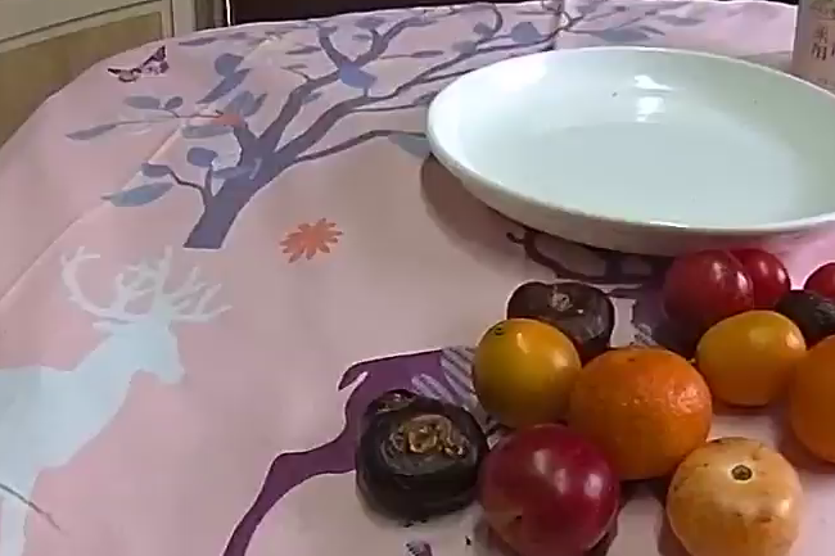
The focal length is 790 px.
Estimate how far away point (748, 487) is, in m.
0.224
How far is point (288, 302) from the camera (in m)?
0.342
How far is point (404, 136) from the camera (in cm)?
46.1
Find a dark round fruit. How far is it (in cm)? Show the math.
Position in the image: (581, 311)
Edge pixels: (523, 284), (612, 338)
Apparent size = √((612 − 523)² + (338 − 284)²) = 104 px
Actual size ≈ 4.2 cm
Depth = focal length × actual size ÷ apparent size = 790 × 4.2 ÷ 104 = 31.9 cm
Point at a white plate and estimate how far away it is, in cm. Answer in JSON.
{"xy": [617, 149], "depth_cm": 44.0}
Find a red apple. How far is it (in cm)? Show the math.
Position in the image: (545, 484)
Edge pixels: (506, 438), (592, 547)
Apparent size = √((592 − 506)² + (547 − 438)²) = 139 px
Actual size ≈ 4.0 cm
Depth = focal length × actual size ÷ apparent size = 790 × 4.0 ÷ 139 = 22.7 cm
